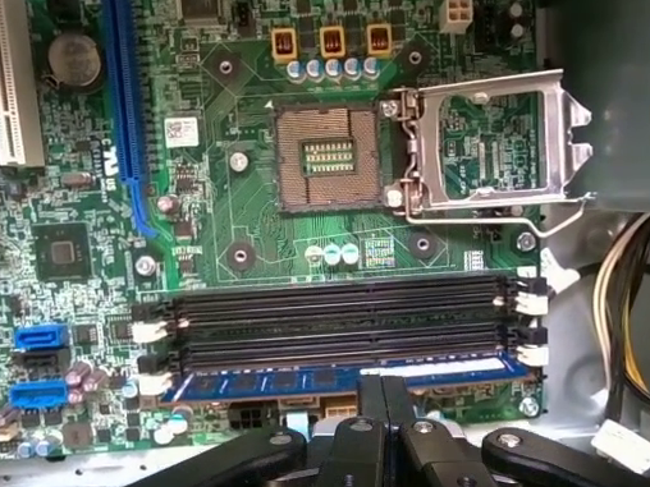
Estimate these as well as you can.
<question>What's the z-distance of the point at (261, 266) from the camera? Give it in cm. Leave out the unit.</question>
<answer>20.8</answer>
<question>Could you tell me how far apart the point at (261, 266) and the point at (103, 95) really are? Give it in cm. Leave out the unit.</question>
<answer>9.1</answer>
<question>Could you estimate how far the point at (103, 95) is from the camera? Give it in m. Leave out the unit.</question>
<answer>0.202</answer>
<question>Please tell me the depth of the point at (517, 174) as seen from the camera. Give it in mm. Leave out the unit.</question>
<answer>204</answer>
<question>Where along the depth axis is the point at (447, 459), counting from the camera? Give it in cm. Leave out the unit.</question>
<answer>9.9</answer>
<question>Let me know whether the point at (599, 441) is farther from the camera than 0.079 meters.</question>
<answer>yes</answer>
